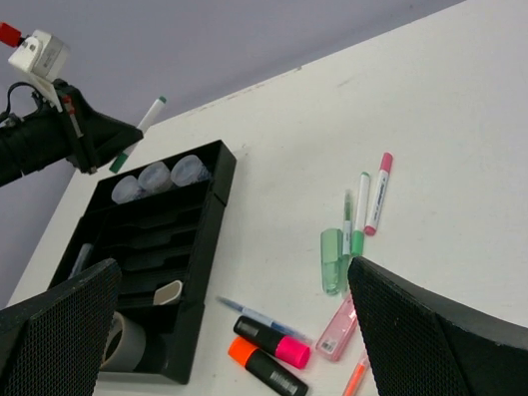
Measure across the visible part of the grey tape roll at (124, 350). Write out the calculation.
Physical span ~ 6.7 cm
Edges: (118, 371), (131, 321)
Apparent span = sqrt((131 - 118)**2 + (371 - 321)**2) = 52 px
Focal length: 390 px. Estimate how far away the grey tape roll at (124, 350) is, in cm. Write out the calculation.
Distance from the camera = focal length * physical span / apparent span = 390 * 6.7 / 52 = 50.2 cm
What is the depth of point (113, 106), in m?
0.969
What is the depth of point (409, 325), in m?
0.099
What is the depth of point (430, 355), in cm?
8.9
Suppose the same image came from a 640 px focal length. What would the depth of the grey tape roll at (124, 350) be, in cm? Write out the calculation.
Distance from the camera = focal length * physical span / apparent span = 640 * 6.7 / 52 = 82.5 cm
